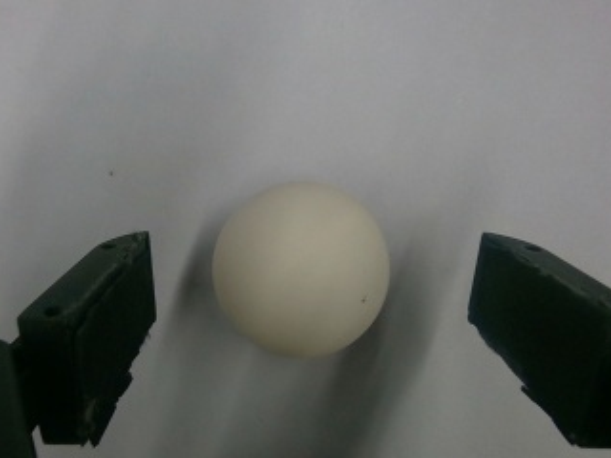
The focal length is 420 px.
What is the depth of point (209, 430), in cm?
11.3
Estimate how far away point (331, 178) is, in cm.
11.6
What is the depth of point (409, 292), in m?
0.11
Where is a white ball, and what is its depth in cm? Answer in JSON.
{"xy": [300, 260], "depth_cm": 7.6}
